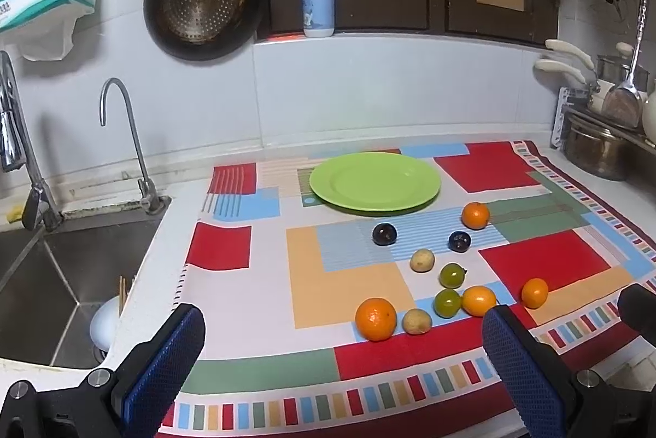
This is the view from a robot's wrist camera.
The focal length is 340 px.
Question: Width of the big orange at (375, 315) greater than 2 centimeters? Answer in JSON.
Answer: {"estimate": true}

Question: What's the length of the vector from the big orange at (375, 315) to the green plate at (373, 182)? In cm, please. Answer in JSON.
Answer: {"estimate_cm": 32.2}

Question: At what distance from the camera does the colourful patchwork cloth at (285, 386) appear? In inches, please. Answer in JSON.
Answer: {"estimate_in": 10.1}

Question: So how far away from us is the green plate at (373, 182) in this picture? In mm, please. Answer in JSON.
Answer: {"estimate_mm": 577}

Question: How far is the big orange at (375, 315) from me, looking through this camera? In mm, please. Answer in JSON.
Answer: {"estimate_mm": 289}

